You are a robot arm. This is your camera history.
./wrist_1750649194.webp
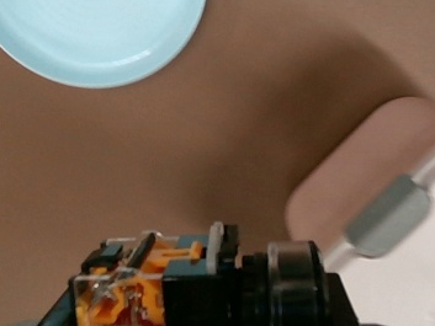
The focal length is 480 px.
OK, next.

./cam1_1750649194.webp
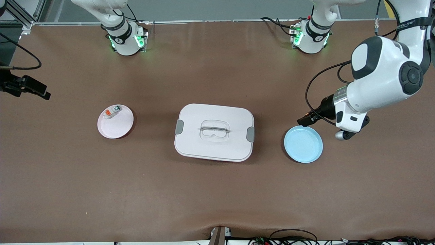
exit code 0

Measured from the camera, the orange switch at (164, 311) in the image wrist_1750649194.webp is 4.9 inches away.
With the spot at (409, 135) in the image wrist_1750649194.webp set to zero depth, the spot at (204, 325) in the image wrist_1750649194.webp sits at -10.5 inches.
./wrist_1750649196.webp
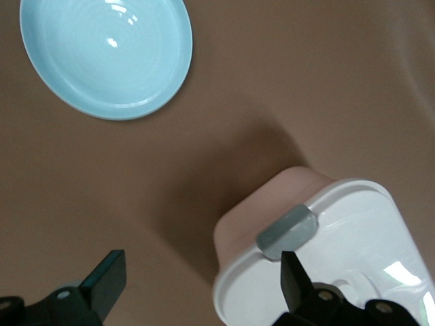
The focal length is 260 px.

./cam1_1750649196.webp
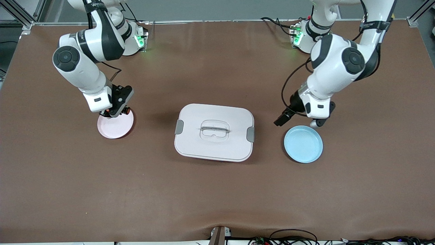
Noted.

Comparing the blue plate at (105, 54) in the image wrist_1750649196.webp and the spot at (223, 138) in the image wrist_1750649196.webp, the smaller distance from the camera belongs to the blue plate at (105, 54) in the image wrist_1750649196.webp.
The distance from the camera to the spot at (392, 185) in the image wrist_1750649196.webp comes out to 19.0 inches.
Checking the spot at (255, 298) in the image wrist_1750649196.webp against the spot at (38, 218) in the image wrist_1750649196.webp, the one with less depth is the spot at (255, 298) in the image wrist_1750649196.webp.
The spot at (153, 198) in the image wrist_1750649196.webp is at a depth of 15.3 inches.
